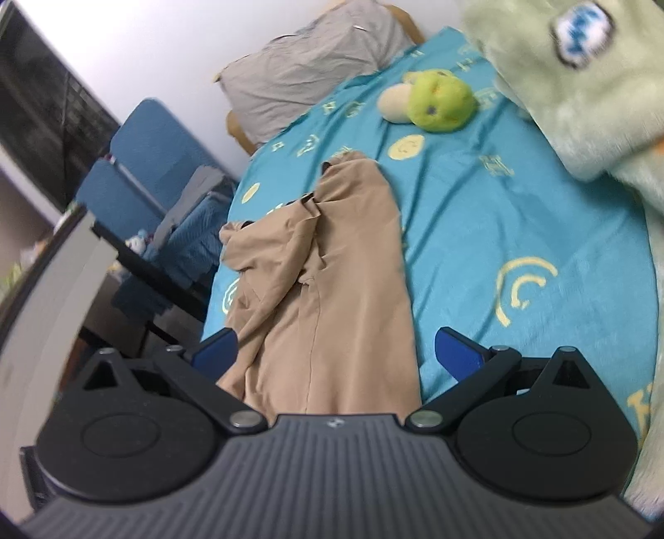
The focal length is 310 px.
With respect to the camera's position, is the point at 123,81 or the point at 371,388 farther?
the point at 123,81

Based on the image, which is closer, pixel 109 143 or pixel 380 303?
pixel 380 303

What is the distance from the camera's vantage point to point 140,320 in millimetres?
1234

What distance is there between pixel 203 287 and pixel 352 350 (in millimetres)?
1088

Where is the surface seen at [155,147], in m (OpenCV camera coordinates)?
(-0.820, -0.496, 1.153)

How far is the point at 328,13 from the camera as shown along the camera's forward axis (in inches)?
32.97

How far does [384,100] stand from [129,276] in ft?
3.918

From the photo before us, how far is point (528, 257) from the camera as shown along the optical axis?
247mm

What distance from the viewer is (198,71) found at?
1.005 m

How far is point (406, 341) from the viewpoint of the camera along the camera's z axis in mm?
254

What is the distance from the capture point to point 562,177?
0.280 meters

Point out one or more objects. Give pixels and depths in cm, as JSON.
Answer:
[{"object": "plain white wall", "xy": [166, 46], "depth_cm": 89.8}, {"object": "grey pillow", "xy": [307, 75], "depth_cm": 88.2}, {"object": "turquoise sheet", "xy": [477, 232], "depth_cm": 29.7}]

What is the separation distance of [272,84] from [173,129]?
56.1 centimetres

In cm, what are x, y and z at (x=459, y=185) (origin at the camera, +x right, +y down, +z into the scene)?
(15.1, -8.9, 35.6)

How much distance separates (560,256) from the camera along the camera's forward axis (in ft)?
0.751

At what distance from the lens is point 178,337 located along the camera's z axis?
1.408 m

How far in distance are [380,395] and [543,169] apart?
0.317 meters

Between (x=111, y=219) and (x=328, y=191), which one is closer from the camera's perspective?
(x=328, y=191)
